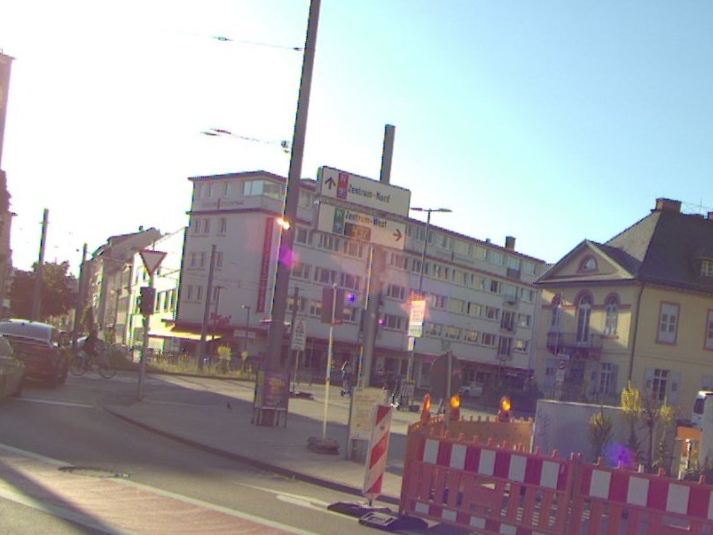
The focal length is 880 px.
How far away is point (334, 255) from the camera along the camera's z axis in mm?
79994

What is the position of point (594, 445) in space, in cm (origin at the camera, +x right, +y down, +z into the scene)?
(349, 249, 1234)

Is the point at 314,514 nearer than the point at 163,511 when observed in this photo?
No

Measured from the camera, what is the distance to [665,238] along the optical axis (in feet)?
192

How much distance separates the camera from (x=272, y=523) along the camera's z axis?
29.2 feet

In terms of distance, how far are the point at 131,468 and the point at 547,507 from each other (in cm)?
572

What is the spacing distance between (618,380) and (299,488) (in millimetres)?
45232

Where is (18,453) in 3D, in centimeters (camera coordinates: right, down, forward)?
(-445, 241, 1214)

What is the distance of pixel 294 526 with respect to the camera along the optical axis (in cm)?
892

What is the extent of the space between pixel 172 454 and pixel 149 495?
457 centimetres

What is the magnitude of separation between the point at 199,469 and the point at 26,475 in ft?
9.79

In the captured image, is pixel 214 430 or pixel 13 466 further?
pixel 214 430

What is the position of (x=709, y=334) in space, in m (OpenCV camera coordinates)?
(23.00, 4.01, 54.62)

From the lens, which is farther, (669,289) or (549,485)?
(669,289)

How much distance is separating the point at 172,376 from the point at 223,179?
38587mm

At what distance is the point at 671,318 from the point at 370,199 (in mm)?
43841

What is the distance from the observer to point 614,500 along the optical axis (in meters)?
7.97

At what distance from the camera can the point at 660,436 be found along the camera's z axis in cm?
1497

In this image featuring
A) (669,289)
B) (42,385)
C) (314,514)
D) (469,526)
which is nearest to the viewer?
(469,526)

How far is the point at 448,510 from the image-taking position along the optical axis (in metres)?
11.1

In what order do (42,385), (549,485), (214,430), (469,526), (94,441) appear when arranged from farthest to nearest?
(42,385) → (214,430) → (94,441) → (469,526) → (549,485)

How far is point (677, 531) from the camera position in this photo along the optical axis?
34.8 ft

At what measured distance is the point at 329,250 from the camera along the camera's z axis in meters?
79.7
